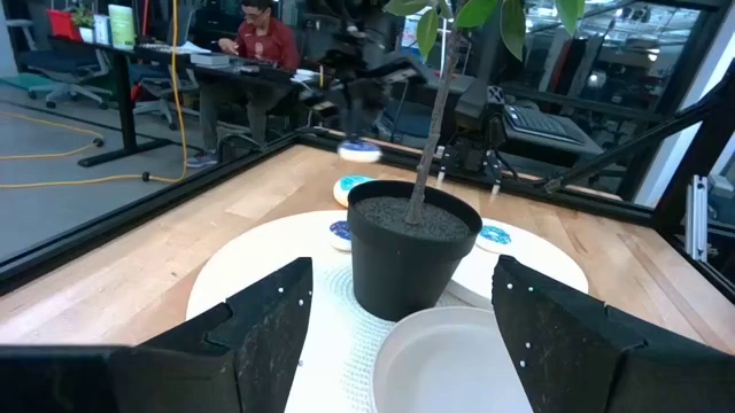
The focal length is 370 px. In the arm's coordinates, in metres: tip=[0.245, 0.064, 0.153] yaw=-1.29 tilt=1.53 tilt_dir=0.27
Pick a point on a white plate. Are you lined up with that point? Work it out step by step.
White plate: at (445, 371)
Going straight down, the gripper lands: below the picture
Offset right in the picture ≈ 0.079 m
Offset up in the picture ≈ 0.129 m
Picture right, in the arm's axes = (cos(yaw), sin(yaw)) = (cos(-1.29), sin(-1.29)) = (0.277, -0.961)
Picture up, in the arm's axes = (-sin(yaw), cos(yaw)) = (0.961, 0.277)
Move = offset right × picture right + offset up × picture up = 0.079 × (0.277, -0.961) + 0.129 × (0.961, 0.277) = (0.146, -0.040) m
New position = tip + move = (0.245, 0.064) + (0.146, -0.040) = (0.391, 0.024) m
Distance to move = √(0.146² + (-0.040)²) = 0.151 m
Lined up (within 0.02 m)? 0.151 ≥ 0.02, so no
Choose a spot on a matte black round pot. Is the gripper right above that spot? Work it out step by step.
Matte black round pot: at (404, 265)
Going straight down, the gripper lands: below the picture
Offset right in the picture ≈ 0.035 m
Offset up in the picture ≈ 0.167 m
Picture right, in the arm's axes = (cos(yaw), sin(yaw)) = (cos(-1.29), sin(-1.29)) = (0.277, -0.961)
Picture up, in the arm's axes = (-sin(yaw), cos(yaw)) = (0.961, 0.277)
Move = offset right × picture right + offset up × picture up = 0.035 × (0.277, -0.961) + 0.167 × (0.961, 0.277) = (0.170, 0.013) m
New position = tip + move = (0.245, 0.064) + (0.170, 0.013) = (0.415, 0.077) m
Distance to move = √(0.170² + 0.013²) = 0.170 m
Lined up (within 0.02 m)? 0.170 ≥ 0.02, so no
